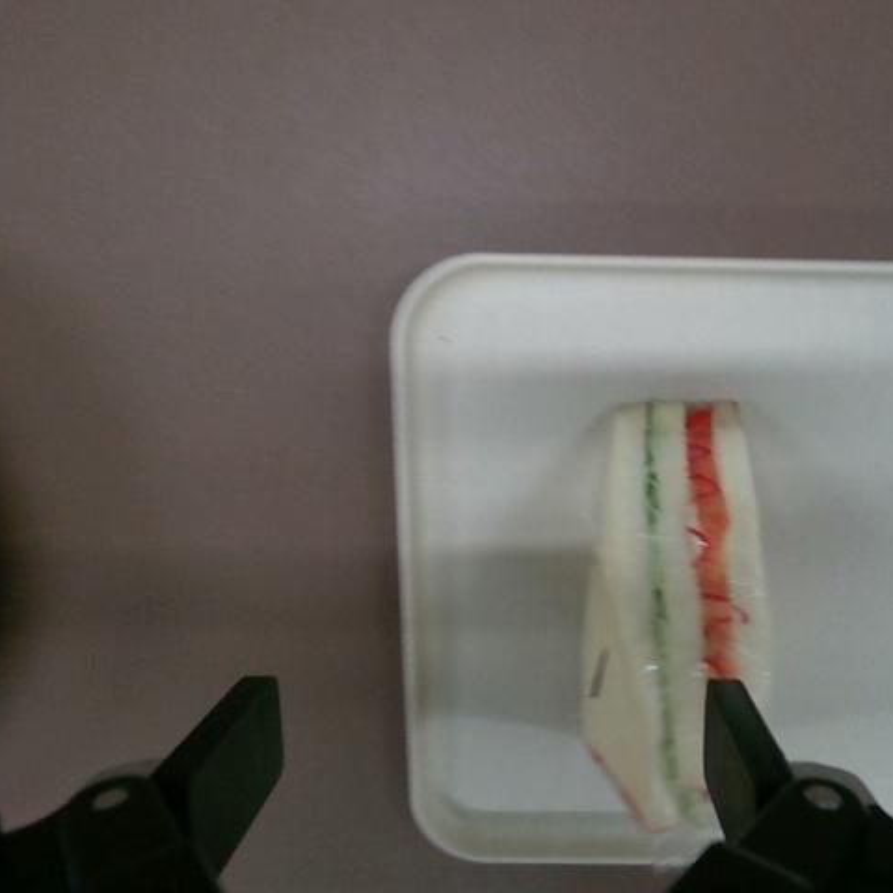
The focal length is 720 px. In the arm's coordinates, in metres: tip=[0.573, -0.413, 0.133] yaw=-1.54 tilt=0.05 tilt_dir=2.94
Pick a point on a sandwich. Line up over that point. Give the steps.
Sandwich: at (674, 614)
Where the gripper would land: (524, 512)
Gap right in the image ≈ 0.052 m
Gap up in the image ≈ -0.018 m
Image right, in the arm's axes = (cos(yaw), sin(yaw)) = (cos(-1.54), sin(-1.54)) = (0.031, -1.000)
Image up, in the arm's axes = (-sin(yaw), cos(yaw)) = (1.000, 0.031)
Move = gap right × image right + gap up × image up = 0.052 × (0.031, -1.000) + (-0.018) × (1.000, 0.031) = (-0.016, -0.053) m
New position = tip + move = (0.573, -0.413) + (-0.016, -0.053) = (0.557, -0.466) m
Distance to move = √((-0.016)² + (-0.053)²) = 0.055 m
Lined up before the move (within 0.02 m)? 0.055 ≥ 0.02, so no
